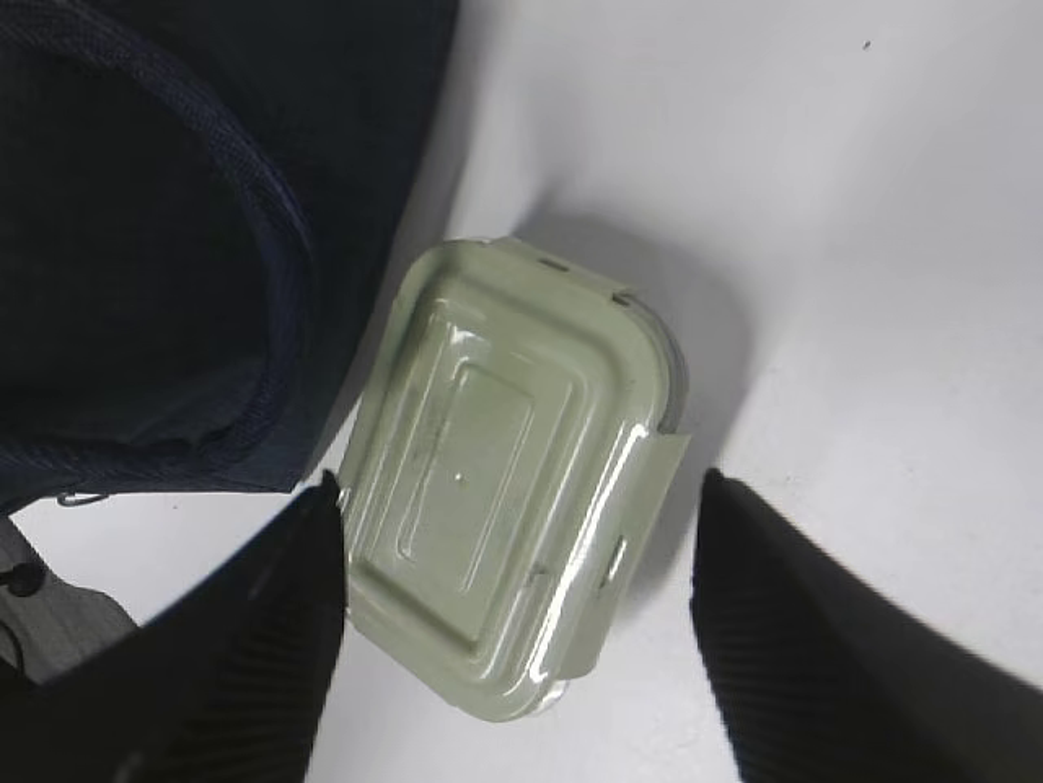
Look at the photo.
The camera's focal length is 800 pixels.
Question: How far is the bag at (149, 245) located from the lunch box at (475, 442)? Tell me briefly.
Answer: Estimated: 110 mm.

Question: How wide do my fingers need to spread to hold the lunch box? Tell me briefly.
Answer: About 108 mm.

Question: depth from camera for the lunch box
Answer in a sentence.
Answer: The depth is 254 mm.

